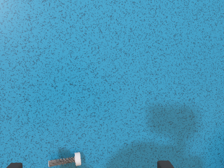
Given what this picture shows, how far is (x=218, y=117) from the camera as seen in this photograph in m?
0.22

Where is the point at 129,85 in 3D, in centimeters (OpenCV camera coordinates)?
(1.6, 0.1, 19.1)

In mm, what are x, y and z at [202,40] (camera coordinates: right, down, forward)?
(91, -43, 202)

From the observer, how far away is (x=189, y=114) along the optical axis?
0.21 metres

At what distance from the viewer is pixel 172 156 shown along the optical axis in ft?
0.71

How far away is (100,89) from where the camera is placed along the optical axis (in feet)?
0.61

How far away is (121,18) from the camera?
0.583 feet

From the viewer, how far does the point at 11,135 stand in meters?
0.17

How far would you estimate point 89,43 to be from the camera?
0.573 ft

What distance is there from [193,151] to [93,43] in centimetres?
15.8

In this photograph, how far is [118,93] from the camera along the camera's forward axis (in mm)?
190
